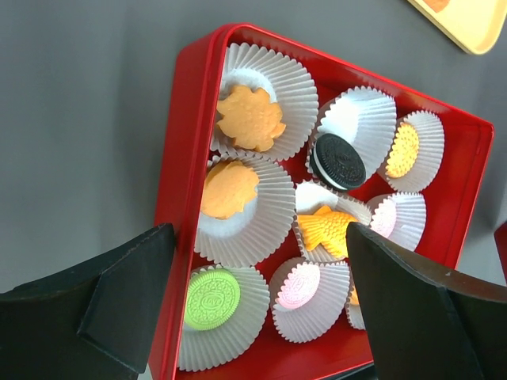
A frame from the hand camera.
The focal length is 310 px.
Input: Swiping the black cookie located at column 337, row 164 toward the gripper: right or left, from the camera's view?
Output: left
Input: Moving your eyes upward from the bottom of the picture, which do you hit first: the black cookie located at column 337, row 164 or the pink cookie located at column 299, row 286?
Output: the pink cookie
